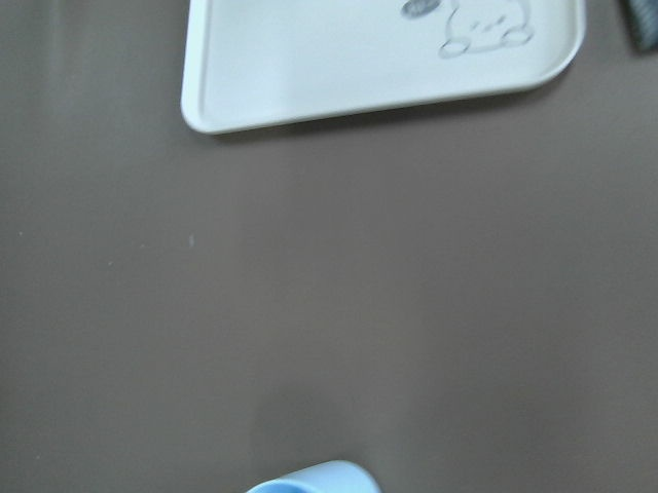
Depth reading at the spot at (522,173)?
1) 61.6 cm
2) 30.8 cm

2

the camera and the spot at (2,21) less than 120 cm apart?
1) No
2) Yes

2

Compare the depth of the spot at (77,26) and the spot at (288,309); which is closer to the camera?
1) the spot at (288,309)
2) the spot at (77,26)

1

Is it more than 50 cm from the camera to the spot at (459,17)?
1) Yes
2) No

2

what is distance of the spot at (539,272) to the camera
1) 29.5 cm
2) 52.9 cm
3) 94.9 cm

1

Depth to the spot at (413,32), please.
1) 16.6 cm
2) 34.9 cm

2

